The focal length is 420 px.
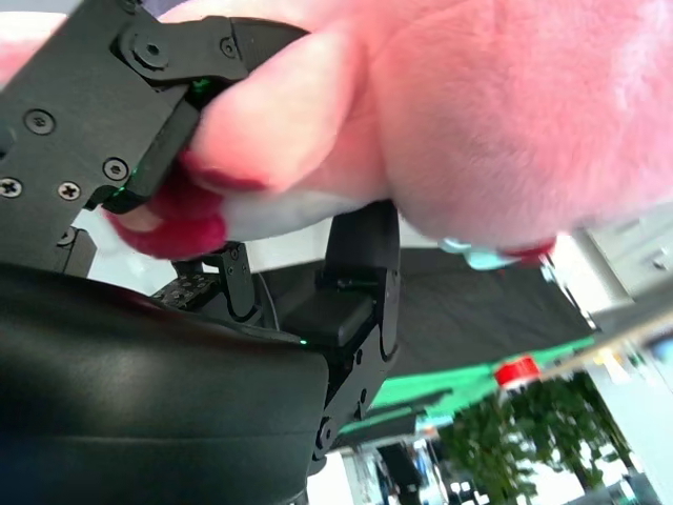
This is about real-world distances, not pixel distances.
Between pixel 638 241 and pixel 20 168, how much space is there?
6.398 feet

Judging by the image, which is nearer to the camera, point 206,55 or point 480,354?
point 206,55

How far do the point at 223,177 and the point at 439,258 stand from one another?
0.860 m

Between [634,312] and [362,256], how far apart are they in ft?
6.439

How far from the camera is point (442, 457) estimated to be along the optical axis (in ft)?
12.699

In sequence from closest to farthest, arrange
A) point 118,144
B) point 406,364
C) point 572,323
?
point 118,144 → point 406,364 → point 572,323

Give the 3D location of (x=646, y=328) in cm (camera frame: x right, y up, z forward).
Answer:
(119.8, -28.6, 160.1)

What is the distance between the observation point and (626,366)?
6.570 ft

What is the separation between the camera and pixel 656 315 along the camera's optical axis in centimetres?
158.7

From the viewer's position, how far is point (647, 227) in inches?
61.12

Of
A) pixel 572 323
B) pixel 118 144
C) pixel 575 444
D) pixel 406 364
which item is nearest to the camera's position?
pixel 118 144

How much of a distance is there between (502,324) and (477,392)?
0.355 meters

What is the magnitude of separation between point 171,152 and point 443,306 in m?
0.830

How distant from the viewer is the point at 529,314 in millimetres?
903

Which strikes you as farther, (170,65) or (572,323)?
(572,323)

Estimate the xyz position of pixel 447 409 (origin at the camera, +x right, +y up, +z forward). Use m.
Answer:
(0.343, -0.490, 1.312)

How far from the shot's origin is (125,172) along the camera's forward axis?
0.068 metres

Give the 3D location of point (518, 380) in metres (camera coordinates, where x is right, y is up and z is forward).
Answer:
(0.387, -0.269, 0.889)

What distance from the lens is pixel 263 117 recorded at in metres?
0.079

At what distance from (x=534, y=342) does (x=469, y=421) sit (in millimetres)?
3443

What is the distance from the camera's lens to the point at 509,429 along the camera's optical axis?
12.701 ft

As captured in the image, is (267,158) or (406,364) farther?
(406,364)

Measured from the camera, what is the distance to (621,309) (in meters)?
1.692
